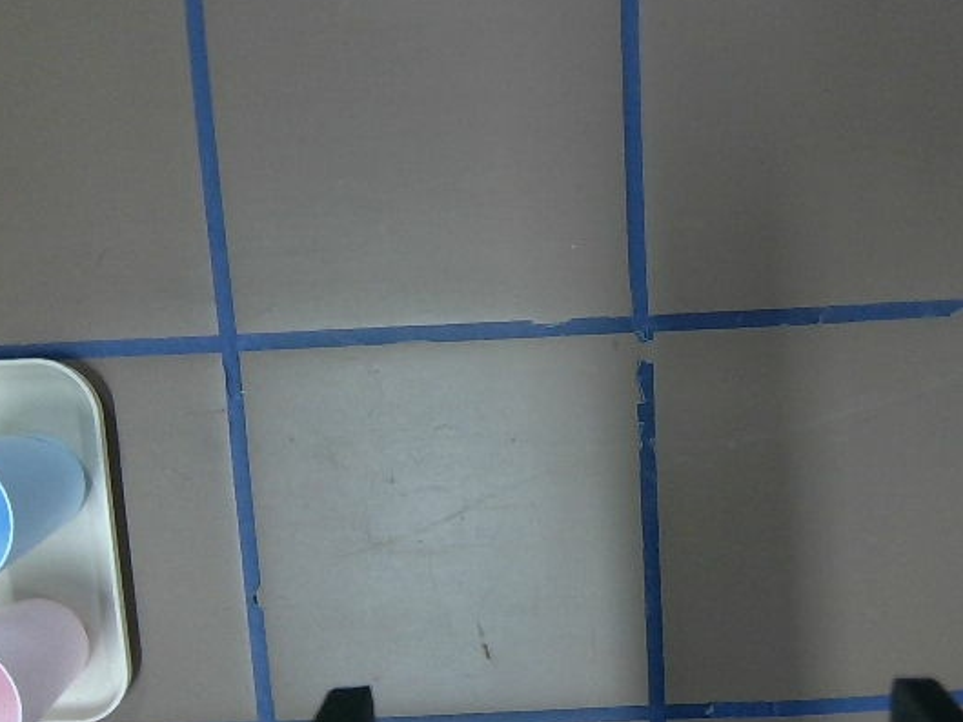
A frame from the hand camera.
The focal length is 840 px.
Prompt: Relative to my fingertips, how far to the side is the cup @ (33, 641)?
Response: left 30.6 centimeters

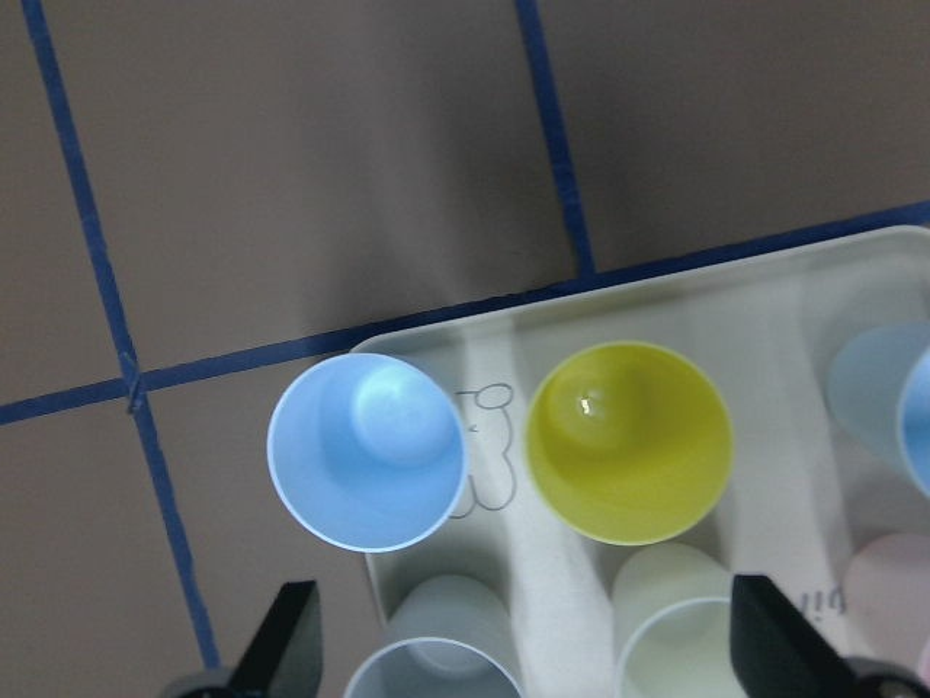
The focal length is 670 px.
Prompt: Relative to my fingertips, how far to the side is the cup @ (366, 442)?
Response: left 6.3 centimeters

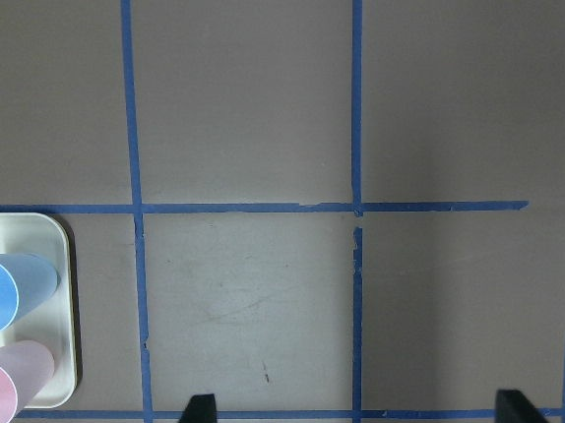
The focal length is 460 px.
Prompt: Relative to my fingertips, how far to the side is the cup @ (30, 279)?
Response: left 30.0 centimeters

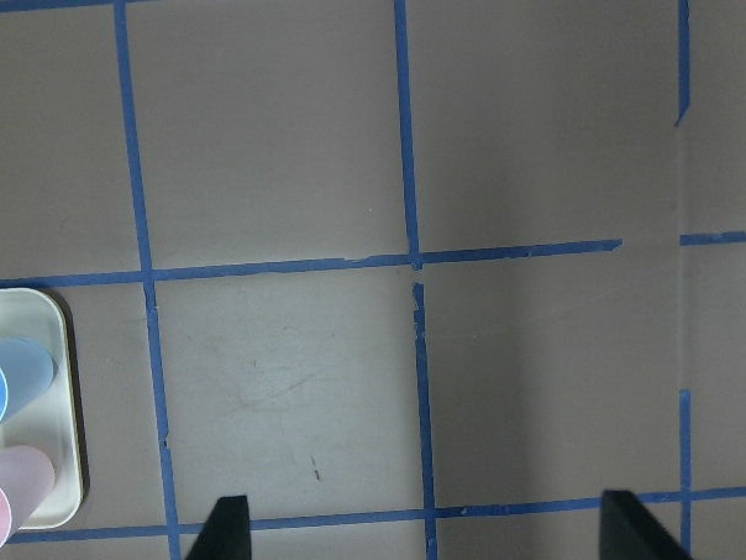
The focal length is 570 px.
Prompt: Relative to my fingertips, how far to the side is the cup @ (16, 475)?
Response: left 31.4 centimeters

